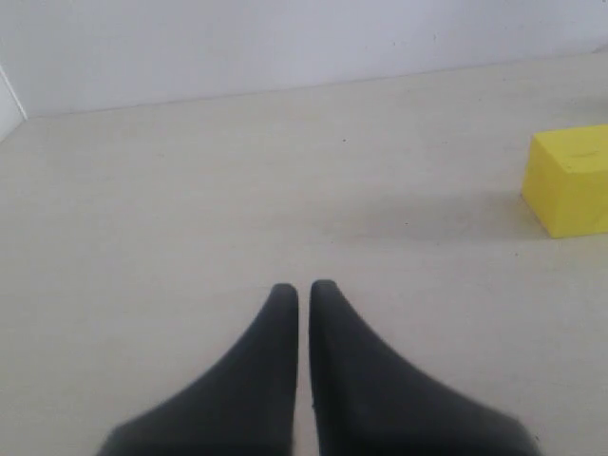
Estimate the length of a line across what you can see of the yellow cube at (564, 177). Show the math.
Physical size ≈ 8.3 cm
Opposite edges: (564, 129), (564, 237)
Apparent size = 237 - 129 = 108 px
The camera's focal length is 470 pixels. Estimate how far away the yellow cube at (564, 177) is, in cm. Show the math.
Distance = focal length × physical size / apparent size = 470 × 8.3 / 108 = 36.1 cm
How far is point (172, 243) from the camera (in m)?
0.400
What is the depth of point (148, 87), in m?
0.648
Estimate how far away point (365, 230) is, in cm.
38.7
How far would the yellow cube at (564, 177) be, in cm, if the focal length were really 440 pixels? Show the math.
Distance = focal length × physical size / apparent size = 440 × 8.3 / 108 = 33.8 cm
